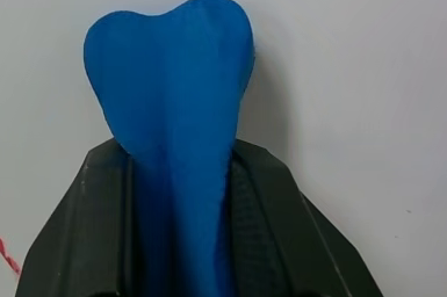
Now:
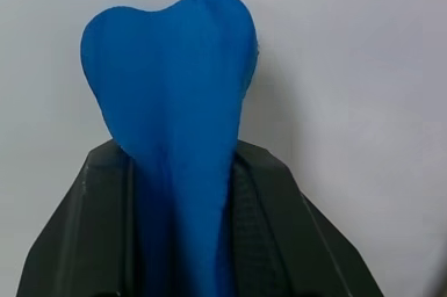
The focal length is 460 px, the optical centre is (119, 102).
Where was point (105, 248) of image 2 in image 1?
on the gripper
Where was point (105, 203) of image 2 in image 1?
on the gripper
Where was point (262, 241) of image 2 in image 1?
on the gripper
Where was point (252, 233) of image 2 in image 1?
on the gripper
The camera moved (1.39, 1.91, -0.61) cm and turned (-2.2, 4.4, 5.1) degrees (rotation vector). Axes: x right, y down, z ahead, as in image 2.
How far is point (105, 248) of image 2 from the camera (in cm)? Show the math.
In image 1: it moves with the camera, so can't triangulate
Depth by eye ≈ 6.4 cm
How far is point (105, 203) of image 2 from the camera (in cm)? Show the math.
In image 1: it moves with the camera, so can't triangulate
Depth by eye ≈ 7.0 cm
